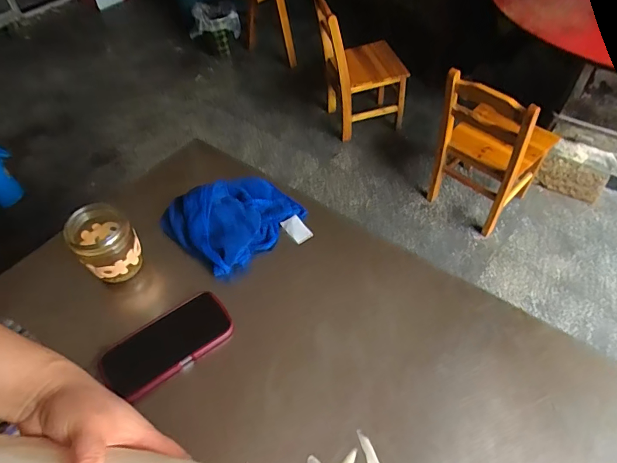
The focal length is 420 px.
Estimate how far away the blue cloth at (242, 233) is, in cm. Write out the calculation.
Edge pixels: (190, 254), (269, 181)
True size: about 17.2 cm
Apparent size = sqrt((269 - 190)^2 + (254 - 181)^2) = 108 px
Depth = focal length * true size / apparent size = 420 * 17.2 / 108 = 66.9 cm
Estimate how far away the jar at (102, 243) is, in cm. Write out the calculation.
Edge pixels: (78, 208), (132, 277)
True size: about 12.2 cm
Apparent size = sqrt((132 - 78)^2 + (277 - 208)^2) = 88 px
Depth = focal length * true size / apparent size = 420 * 12.2 / 88 = 58.2 cm
